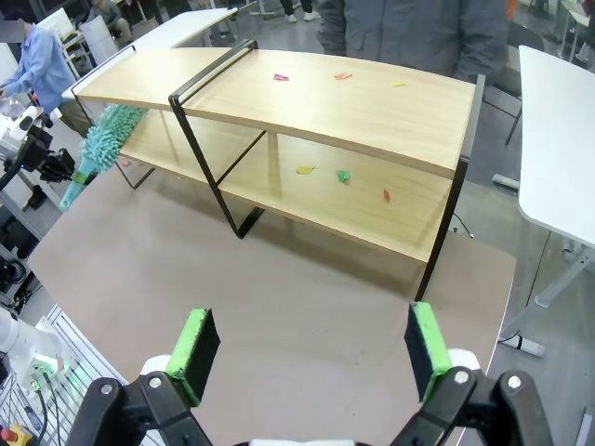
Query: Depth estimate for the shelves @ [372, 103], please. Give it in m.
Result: It's roughly 0.399 metres from the lens.
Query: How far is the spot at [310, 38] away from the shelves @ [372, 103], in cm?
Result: The distance is about 323.5 centimetres.
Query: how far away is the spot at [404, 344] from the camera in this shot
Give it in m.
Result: Estimated at 0.535 metres.
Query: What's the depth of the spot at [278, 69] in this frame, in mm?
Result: Maybe 490 millimetres.
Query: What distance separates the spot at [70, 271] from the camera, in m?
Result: The camera is 0.752 metres from the spot at [70, 271].
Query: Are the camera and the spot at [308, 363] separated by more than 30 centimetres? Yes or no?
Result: yes
